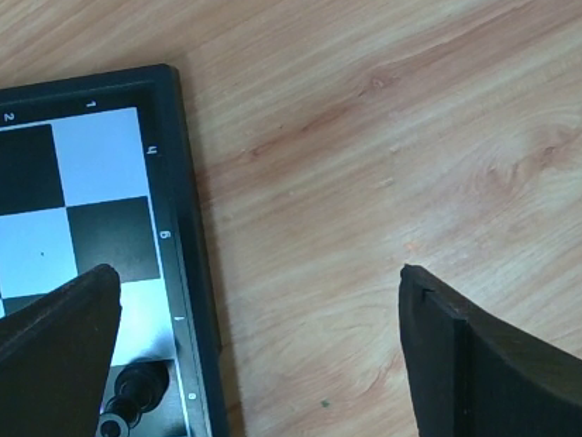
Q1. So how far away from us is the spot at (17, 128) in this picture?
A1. The depth is 22.3 cm.

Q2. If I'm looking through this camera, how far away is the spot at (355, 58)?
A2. About 23.1 cm.

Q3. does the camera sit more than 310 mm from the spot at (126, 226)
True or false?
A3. False

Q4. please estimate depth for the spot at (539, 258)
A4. Somewhere near 23.9 cm.

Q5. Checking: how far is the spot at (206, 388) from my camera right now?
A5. I'd say 23.5 cm.

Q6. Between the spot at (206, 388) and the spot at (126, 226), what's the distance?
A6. Estimated: 6.9 cm.

